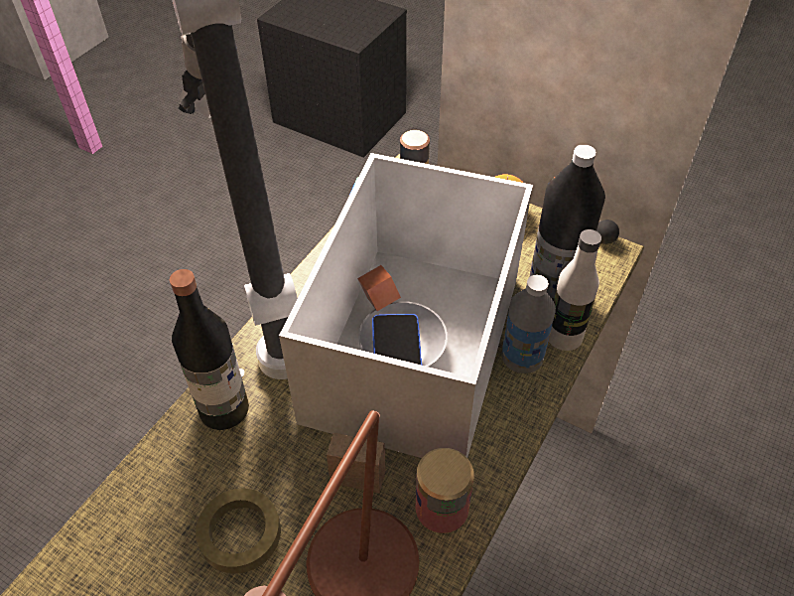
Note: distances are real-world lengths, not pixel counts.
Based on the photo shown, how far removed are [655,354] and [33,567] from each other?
189.9 cm

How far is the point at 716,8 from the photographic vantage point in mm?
1257

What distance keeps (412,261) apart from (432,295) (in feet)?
0.279

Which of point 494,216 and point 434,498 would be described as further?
point 494,216

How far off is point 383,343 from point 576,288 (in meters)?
0.300

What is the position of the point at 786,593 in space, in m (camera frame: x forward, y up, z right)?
(1.946, -0.738, 0.973)

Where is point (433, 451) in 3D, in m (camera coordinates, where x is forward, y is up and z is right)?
(1.022, -0.201, 0.048)

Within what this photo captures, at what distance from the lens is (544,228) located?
1194 mm

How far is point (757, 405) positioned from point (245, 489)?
1.763m

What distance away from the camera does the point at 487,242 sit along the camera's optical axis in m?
1.299

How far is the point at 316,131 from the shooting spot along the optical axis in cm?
306.5

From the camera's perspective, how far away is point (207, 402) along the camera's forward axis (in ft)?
3.649

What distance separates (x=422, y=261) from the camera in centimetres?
138.2

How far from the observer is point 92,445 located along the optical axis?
7.289 feet

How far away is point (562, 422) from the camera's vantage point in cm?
226.4

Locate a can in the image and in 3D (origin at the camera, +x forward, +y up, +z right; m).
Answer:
(444, 490), at (0.986, -0.243, 0.060)

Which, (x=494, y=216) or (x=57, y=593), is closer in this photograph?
(x=57, y=593)

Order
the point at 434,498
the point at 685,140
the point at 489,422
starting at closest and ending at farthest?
the point at 434,498 < the point at 489,422 < the point at 685,140
